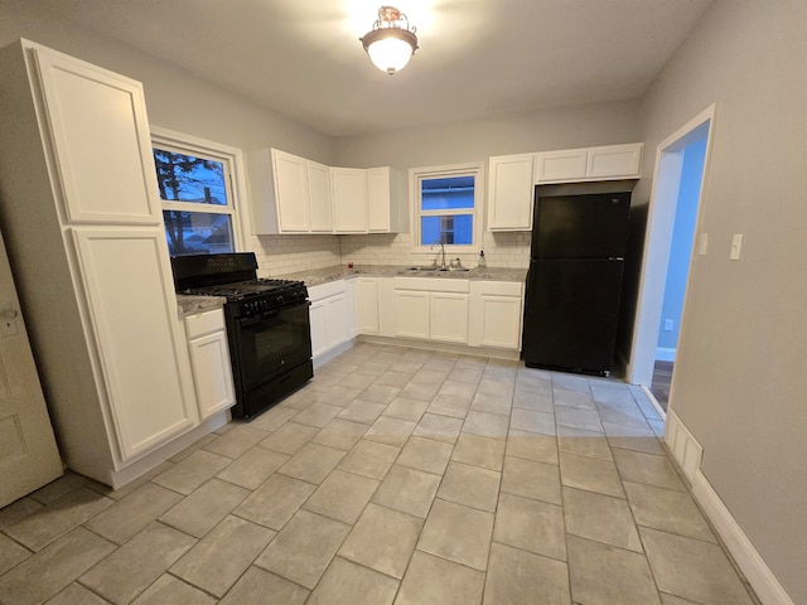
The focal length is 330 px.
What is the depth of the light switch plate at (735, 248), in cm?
149.2
